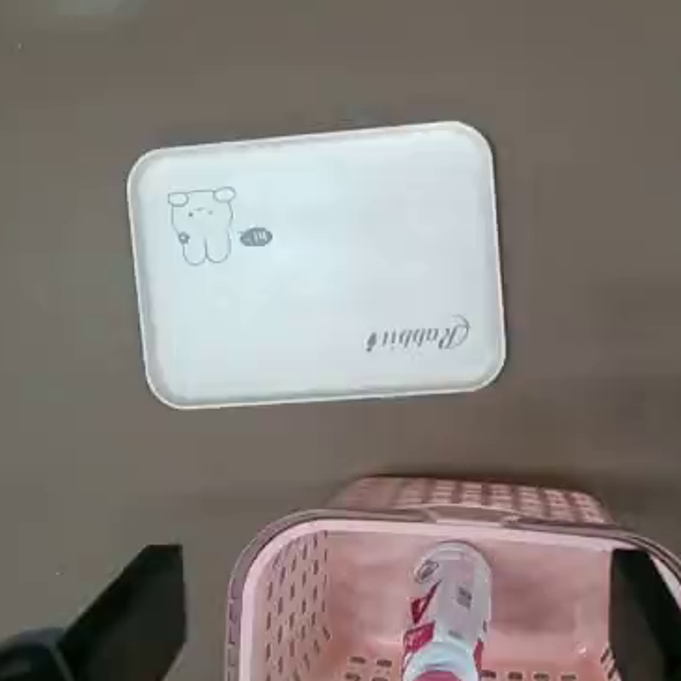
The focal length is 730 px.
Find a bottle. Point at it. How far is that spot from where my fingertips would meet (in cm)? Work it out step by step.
Where the fingertips would meet: at (401, 558), depth ≈ 15.6 cm
Bottle: at (450, 583), depth ≈ 52.9 cm
Forward = object depth - fingertip depth = 52.9 - 15.6 = 37.3 cm
Right of the fingertips ≈ 1.6 cm
Down from the fingertips ≈ 13.9 cm
Straight-line distance = √(forward² + right² + down²) = √(37.3² + 1.6² + 13.9²) = 39.8 cm
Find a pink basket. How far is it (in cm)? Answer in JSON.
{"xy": [318, 588], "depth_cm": 59.3}
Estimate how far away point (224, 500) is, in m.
0.633
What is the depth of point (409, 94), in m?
0.598
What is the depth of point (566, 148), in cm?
59.2
